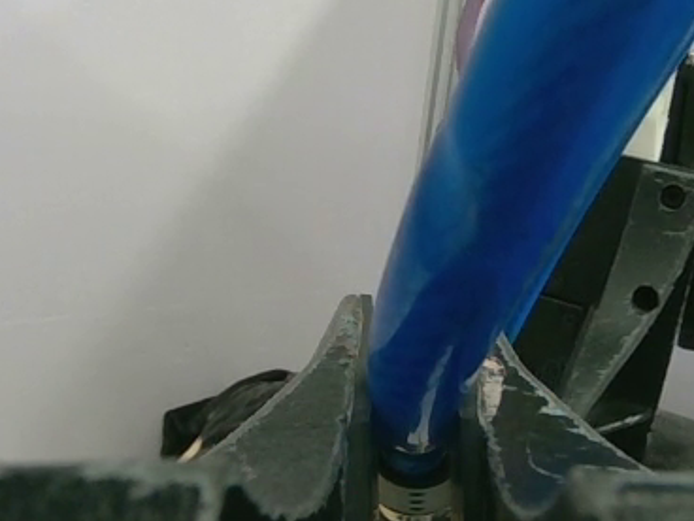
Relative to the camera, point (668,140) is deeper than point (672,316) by 0.067 m.
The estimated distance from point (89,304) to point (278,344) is 0.262 m.
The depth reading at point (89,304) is 0.824 m.
